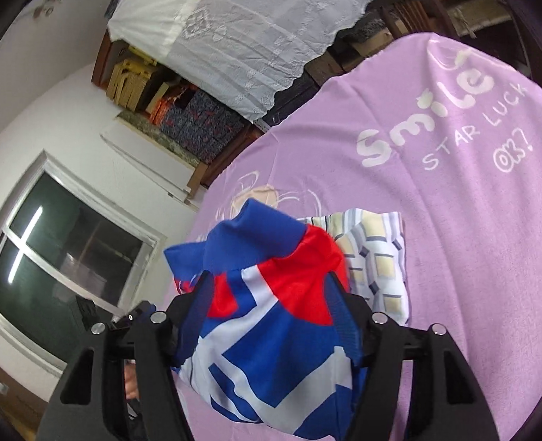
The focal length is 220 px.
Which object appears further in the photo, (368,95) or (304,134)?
(304,134)

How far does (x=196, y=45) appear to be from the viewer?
739mm

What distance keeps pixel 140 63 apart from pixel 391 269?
5.611 ft

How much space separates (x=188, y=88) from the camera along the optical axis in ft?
4.095

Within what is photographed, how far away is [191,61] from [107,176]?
90.3cm

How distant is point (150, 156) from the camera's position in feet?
4.334

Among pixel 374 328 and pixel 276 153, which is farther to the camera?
pixel 276 153

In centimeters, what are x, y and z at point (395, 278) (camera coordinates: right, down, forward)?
(9.1, 4.2, 13.5)

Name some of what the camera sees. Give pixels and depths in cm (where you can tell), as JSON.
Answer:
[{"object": "checked cloth", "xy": [376, 265], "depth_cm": 15.0}, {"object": "purple sheet", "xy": [446, 237], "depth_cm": 12.8}, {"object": "window", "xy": [60, 254]}]

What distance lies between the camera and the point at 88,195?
1.031 meters

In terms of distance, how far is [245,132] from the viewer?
48.73 inches

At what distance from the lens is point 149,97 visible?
125.4 cm

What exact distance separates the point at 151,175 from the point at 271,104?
94.5cm

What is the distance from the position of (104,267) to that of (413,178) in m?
1.514

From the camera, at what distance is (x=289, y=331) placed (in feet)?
0.524

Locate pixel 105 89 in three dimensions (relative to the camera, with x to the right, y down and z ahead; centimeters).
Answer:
(-137.9, -109.4, 115.0)

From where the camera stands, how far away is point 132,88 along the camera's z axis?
108.4 cm

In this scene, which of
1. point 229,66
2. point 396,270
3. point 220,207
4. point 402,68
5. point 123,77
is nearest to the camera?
point 396,270
